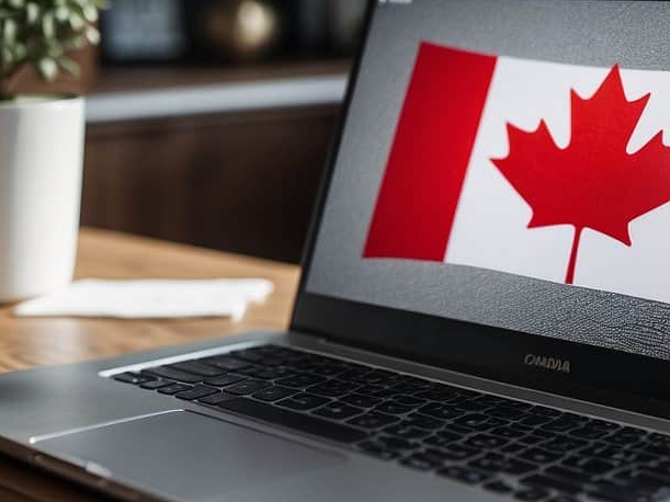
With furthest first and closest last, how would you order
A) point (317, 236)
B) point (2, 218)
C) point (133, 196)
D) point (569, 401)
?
point (133, 196), point (2, 218), point (317, 236), point (569, 401)

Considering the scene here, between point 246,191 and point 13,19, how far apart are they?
6.11 ft

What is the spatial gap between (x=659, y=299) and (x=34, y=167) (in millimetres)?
582

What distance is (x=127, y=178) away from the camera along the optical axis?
273 cm

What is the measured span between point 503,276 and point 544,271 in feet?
0.10

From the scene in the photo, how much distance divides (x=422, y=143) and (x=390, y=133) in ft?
0.10

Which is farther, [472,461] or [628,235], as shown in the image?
[628,235]

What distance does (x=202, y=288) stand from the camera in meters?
1.16

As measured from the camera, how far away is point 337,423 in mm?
685

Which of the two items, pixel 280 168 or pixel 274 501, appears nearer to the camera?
pixel 274 501

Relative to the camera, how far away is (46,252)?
1.14 m

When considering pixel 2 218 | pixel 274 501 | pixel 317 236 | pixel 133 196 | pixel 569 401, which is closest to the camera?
pixel 274 501

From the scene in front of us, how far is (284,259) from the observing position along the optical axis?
310 centimetres

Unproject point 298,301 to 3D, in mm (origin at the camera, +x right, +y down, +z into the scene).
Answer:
(-25, 36, 926)

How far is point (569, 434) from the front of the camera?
65 centimetres

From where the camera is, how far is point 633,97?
776 mm

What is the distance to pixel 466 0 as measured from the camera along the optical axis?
90 cm

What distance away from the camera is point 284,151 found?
9.95 ft

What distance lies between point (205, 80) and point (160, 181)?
239 millimetres

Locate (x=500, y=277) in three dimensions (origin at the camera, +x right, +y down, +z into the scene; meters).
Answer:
(0.10, 0.02, 0.82)

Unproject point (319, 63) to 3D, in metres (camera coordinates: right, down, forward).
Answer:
(-0.03, -0.44, 3.11)

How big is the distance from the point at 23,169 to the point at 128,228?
1636 mm

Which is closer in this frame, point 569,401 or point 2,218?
point 569,401
